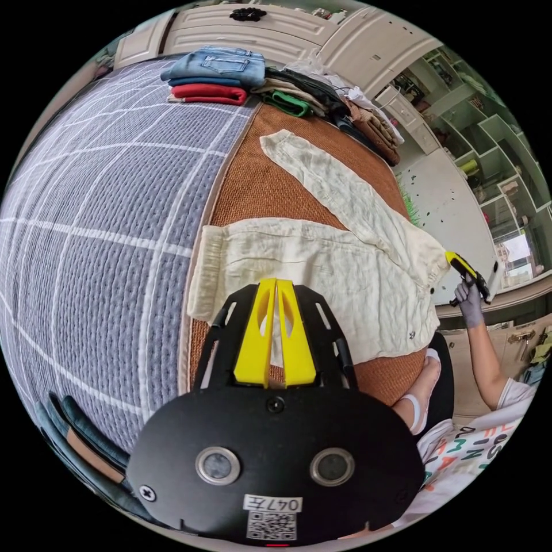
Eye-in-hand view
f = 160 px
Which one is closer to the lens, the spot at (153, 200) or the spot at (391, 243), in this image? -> Should be the spot at (153, 200).
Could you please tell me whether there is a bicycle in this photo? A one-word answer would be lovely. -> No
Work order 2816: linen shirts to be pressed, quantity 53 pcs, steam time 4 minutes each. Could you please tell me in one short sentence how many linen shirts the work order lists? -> The work order lists 53 pcs of linen shirts.
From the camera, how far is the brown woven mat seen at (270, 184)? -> The depth is 13.1 inches.
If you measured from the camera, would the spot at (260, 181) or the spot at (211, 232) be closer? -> The spot at (211, 232) is nearer.
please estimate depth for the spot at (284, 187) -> 13.6 inches or so.
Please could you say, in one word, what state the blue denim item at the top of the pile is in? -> Folded
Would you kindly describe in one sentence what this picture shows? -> A fisheye view from above a black and yellow gripper shows a cream garment spread on a brown woven surface beside a grey-blue checked fabric, with piles of clothes at the far end and a person at the right holding another yellow and black device.
